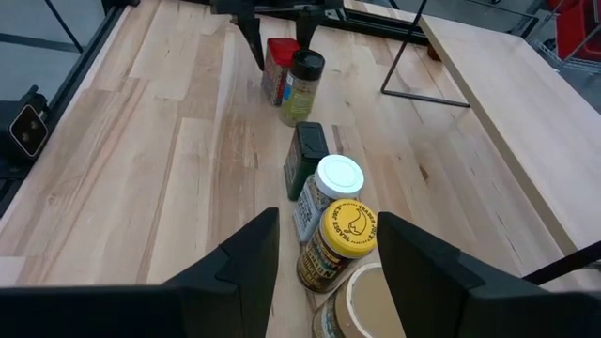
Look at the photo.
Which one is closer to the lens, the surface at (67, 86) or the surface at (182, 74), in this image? the surface at (67, 86)
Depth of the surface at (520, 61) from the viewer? 445 mm
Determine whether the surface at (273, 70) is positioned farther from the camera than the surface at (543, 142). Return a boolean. true
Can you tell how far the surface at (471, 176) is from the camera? 486 mm
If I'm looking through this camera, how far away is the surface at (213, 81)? 487 mm
